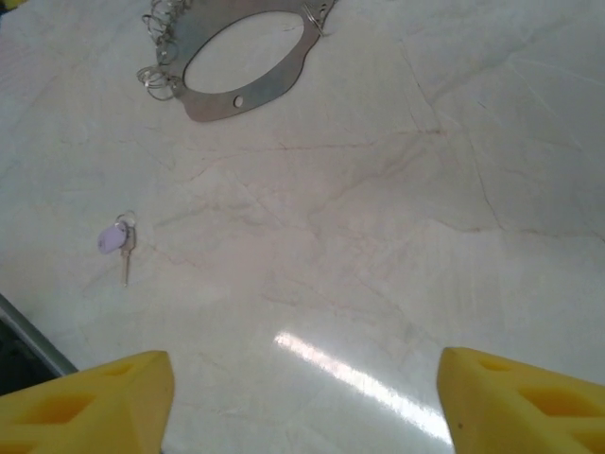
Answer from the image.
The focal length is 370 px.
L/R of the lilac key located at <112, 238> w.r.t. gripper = left
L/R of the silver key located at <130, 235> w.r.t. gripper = left
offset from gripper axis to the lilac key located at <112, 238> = left by 18 centimetres and down by 9 centimetres
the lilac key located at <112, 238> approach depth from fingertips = 24 centimetres
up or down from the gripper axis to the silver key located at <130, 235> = down
